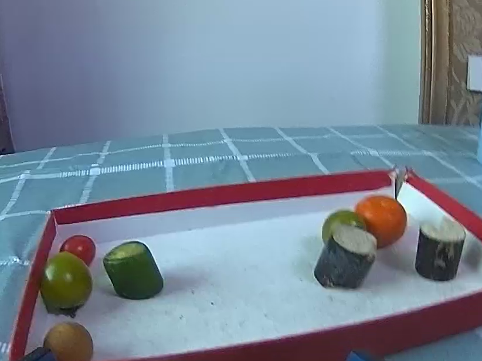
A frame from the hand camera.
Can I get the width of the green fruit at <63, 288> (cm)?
About 3.3cm
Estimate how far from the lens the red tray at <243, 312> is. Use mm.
About 267mm
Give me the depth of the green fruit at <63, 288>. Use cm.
About 26.2cm
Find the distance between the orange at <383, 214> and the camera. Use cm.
About 31.5cm
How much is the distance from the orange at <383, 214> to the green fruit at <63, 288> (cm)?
About 23.7cm
